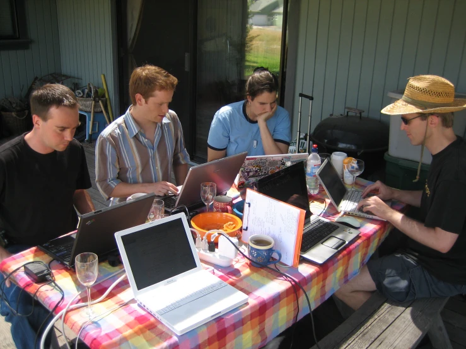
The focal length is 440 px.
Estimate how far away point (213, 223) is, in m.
2.188
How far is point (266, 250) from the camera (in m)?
1.869
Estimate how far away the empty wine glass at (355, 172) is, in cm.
284.8
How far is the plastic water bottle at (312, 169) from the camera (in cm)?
276.8
